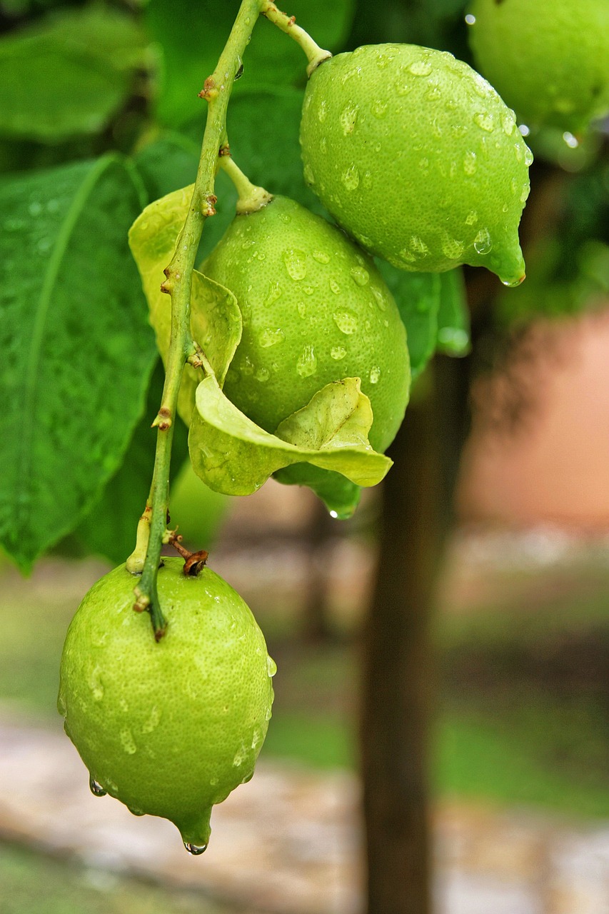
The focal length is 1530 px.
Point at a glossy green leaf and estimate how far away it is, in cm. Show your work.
Pixel: (202, 299)
Edges: (155, 200), (220, 383)
Apparent span = √((220 − 155)² + (383 − 200)²) = 194 px
Actual span ≈ 5.7 cm
Depth = focal length × actual span ÷ apparent span = 1530 × 5.7 ÷ 194 = 45.0 cm
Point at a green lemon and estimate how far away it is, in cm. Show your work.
Pixel: (168, 695)
Edges: (165, 558), (192, 852)
Apparent span = √((192 − 165)² + (852 − 558)²) = 295 px
Actual span ≈ 7.6 cm
Depth = focal length × actual span ÷ apparent span = 1530 × 7.6 ÷ 295 = 39.4 cm
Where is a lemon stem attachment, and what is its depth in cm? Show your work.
Pixel: (244, 188)
Edges: (222, 156), (259, 208)
Apparent span = √((259 − 222)² + (208 − 156)²) = 64 px
Actual span ≈ 1.9 cm
Depth = focal length × actual span ÷ apparent span = 1530 × 1.9 ÷ 64 = 45.4 cm
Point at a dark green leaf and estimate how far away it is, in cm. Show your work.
Pixel: (416, 310)
Edges: (404, 270), (426, 364)
Apparent span = √((426 − 404)² + (364 − 270)²) = 97 px
Actual span ≈ 3.4 cm
Depth = focal length × actual span ÷ apparent span = 1530 × 3.4 ÷ 97 = 53.6 cm
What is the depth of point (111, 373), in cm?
53.4
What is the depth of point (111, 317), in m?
0.54
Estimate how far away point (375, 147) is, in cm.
43.0
